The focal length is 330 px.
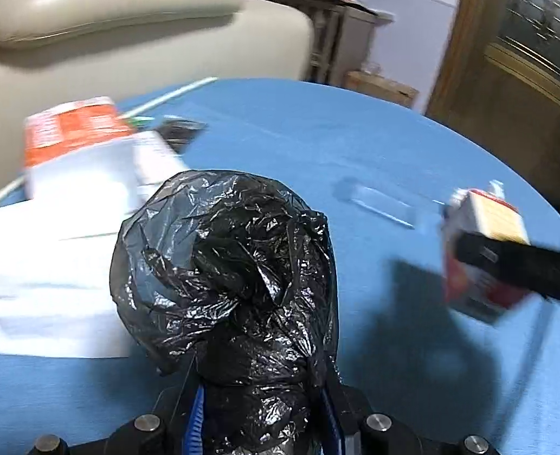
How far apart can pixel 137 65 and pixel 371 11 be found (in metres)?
2.139

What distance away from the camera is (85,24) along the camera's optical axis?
34.1 centimetres

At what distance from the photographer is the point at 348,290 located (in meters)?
0.241

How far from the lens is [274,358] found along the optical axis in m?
0.088

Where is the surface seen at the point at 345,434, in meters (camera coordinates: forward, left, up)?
(0.065, -0.016, -0.047)

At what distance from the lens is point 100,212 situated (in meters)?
0.213

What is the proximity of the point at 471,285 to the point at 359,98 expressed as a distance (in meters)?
0.605

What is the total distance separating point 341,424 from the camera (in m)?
0.069

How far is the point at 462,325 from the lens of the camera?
0.766ft

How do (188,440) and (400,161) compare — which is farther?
(400,161)

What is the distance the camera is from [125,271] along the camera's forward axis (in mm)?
98

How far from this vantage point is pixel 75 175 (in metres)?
0.213

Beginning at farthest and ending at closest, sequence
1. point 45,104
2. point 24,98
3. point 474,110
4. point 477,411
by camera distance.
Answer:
point 474,110, point 45,104, point 24,98, point 477,411

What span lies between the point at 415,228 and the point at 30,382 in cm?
35.3

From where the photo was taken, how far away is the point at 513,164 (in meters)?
2.187

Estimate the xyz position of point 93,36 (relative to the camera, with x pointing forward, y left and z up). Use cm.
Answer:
(38.2, 26.6, 30.0)

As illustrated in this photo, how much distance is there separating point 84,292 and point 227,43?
0.637 metres

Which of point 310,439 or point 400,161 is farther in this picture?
point 400,161

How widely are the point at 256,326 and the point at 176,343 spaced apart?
0.084 ft

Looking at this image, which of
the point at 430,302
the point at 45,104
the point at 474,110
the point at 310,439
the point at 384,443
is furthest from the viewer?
the point at 474,110

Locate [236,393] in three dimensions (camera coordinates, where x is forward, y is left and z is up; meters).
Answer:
(0.085, 0.012, -0.046)

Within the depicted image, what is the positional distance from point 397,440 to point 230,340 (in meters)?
0.053
